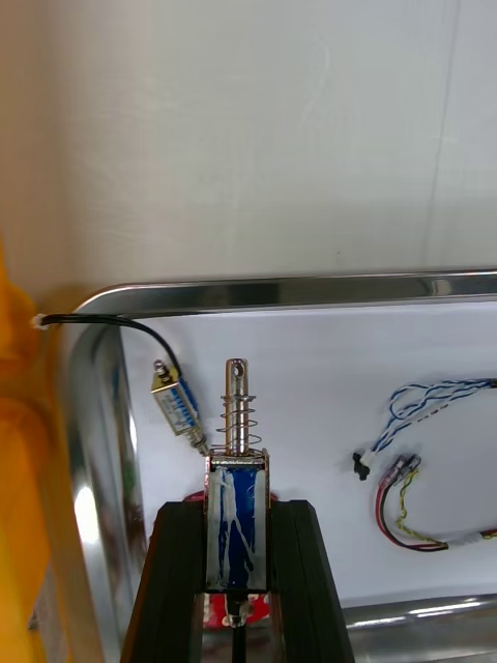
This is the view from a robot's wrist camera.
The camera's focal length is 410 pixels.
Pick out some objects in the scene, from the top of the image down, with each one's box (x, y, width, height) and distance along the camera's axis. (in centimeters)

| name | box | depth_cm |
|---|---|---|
| metal tray | [61, 270, 436, 393] | 19.3 |
| blue white twisted cable | [354, 379, 143, 89] | 22.5 |
| red black wire | [375, 484, 73, 68] | 24.1 |

